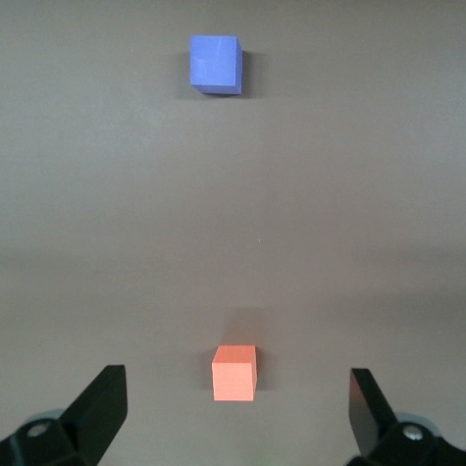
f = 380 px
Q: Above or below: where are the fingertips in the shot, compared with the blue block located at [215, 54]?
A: The fingertips appear below the blue block located at [215, 54] in the shot.
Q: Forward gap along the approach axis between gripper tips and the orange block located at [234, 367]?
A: 38.6 cm along the approach axis.
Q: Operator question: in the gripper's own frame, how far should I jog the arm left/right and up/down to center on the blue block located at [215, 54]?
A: Move 5.1 cm left and 25.4 cm up.
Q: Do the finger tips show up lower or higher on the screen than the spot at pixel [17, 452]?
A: In the image, the finger tips appear higher than the spot at pixel [17, 452].
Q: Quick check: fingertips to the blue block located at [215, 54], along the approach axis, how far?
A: About 35.1 cm, forward only.
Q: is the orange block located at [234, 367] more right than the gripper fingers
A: No
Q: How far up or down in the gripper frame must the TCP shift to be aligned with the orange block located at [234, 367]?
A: The gripper should go 18.1 cm down.
